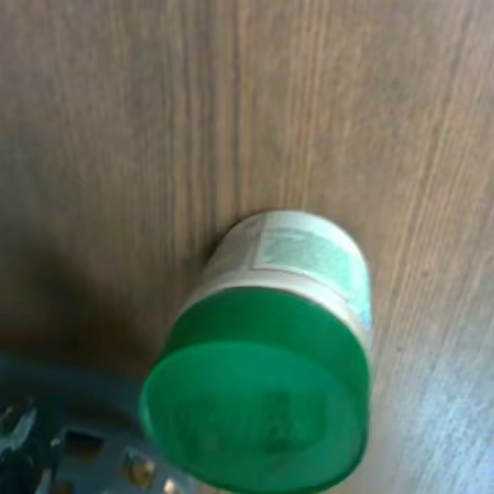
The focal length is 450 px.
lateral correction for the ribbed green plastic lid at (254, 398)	Left
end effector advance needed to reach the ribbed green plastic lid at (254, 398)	0.020 m
